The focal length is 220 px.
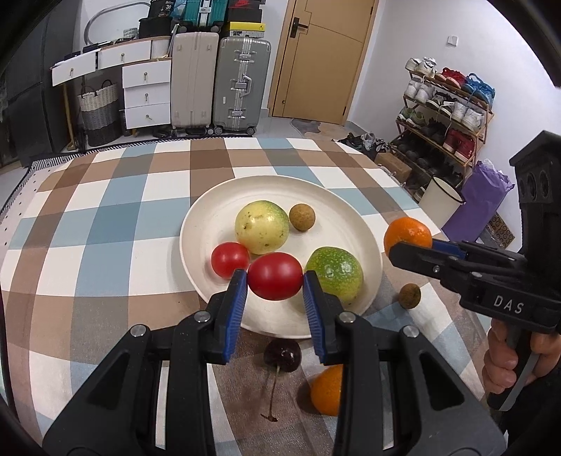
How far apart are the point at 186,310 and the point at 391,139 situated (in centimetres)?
214.1

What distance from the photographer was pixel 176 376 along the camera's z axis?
0.047 metres

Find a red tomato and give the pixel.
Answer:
[275, 275]

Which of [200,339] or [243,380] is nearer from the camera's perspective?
[200,339]

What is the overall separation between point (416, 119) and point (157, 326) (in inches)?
67.72

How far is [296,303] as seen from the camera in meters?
0.176

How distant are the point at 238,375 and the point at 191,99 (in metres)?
1.534

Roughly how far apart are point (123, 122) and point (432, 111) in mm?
2303

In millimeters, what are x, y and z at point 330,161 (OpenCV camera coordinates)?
(108, -112, 397)

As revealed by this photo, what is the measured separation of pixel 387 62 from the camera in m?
1.486

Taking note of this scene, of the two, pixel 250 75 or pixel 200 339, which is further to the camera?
pixel 250 75

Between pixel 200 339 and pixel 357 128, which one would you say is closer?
pixel 200 339

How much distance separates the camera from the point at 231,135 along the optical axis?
4.807 ft

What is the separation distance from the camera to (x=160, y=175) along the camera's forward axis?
0.276m

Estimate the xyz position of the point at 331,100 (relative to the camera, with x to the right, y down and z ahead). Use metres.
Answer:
(0.618, -1.281, 2.010)

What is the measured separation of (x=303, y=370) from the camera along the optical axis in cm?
13.6

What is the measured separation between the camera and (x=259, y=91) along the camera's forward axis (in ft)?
4.275

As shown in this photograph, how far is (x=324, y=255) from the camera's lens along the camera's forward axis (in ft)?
0.537
